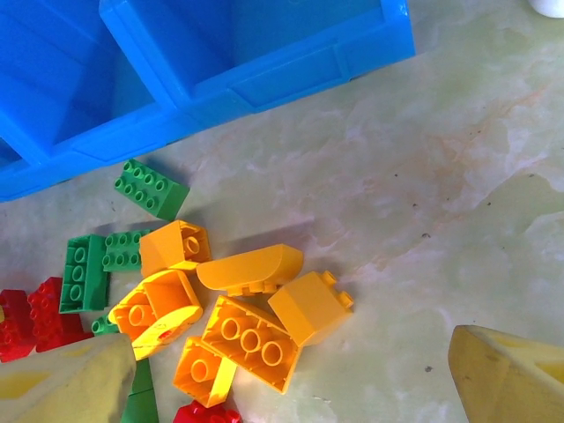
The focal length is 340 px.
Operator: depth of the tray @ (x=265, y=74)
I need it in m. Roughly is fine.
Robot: Looks like 0.21 m.
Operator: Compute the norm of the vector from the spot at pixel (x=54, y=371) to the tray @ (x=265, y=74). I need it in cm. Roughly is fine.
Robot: ~19 cm
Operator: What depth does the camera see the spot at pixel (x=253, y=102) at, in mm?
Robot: I'd estimate 237 mm.
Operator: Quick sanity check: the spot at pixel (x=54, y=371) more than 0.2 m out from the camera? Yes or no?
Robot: no
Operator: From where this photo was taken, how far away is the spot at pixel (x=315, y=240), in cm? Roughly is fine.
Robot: 23 cm from the camera.
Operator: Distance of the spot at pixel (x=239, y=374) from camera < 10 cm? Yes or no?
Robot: no
